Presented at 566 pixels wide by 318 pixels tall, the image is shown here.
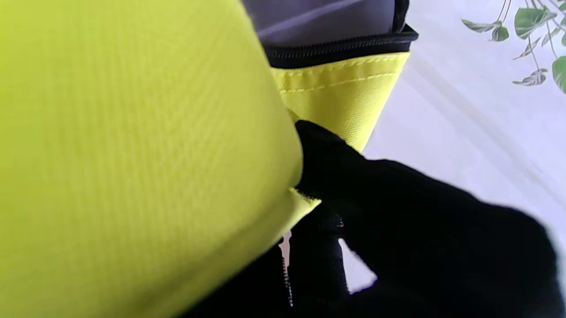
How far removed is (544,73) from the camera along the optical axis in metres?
0.58

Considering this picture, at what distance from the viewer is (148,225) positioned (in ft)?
0.21

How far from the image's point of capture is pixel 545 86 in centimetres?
57.2

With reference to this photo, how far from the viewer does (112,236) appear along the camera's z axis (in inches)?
2.41

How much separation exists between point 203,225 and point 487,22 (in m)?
0.87

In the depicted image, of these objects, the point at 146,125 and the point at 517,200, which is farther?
the point at 517,200

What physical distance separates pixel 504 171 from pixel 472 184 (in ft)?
0.28

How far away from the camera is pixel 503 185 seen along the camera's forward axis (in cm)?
48.6

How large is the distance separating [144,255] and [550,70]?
3.050ft

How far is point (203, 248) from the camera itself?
71 millimetres

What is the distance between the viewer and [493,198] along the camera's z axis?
0.48 m

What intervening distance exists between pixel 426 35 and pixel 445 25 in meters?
0.07

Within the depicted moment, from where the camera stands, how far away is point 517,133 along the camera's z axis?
52.6 centimetres

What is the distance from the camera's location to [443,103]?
0.53 metres

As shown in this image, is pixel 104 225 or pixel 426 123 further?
pixel 426 123

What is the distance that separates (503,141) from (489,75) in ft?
0.57

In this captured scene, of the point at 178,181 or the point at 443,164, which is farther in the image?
the point at 443,164

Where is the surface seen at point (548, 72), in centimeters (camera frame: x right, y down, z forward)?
(68.7, -21.4, 58.5)

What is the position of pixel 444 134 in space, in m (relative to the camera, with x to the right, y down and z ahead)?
(0.365, -0.051, 0.509)

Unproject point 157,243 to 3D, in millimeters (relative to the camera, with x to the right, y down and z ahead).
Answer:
(-31, 23, 66)

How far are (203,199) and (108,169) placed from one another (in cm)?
2.6
